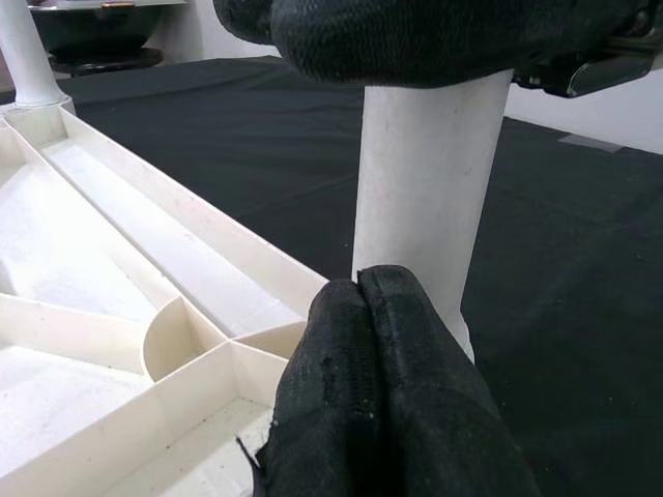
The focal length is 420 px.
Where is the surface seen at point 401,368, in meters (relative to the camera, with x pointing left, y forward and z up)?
(-0.010, 0.061, -0.017)

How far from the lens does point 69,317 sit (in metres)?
0.175

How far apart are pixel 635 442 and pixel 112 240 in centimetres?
26.2

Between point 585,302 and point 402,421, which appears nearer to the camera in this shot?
point 402,421

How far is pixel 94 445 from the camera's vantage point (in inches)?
4.91

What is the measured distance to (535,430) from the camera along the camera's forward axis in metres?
0.160

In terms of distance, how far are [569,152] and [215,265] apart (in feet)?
1.311

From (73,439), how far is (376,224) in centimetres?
10.5

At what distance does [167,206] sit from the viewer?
279mm

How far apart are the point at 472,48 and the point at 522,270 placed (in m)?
0.208

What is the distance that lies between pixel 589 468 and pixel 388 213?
0.120m

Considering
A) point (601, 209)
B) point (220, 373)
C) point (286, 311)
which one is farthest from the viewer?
point (601, 209)

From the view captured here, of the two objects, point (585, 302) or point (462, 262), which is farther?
point (585, 302)

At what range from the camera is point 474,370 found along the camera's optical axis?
0.210 feet

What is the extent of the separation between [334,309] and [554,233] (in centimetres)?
26.5

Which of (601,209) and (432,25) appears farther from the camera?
(601,209)

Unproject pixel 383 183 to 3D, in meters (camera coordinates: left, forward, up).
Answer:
(-0.014, 0.111, 0.017)

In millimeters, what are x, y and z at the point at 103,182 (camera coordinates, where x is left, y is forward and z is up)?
(176, 322, 51)

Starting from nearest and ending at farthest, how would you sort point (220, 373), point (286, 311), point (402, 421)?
point (402, 421)
point (220, 373)
point (286, 311)

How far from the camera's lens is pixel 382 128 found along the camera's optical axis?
0.105 m

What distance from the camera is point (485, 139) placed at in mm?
104

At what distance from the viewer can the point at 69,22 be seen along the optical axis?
0.859 meters

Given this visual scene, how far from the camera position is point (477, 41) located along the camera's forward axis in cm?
6.5
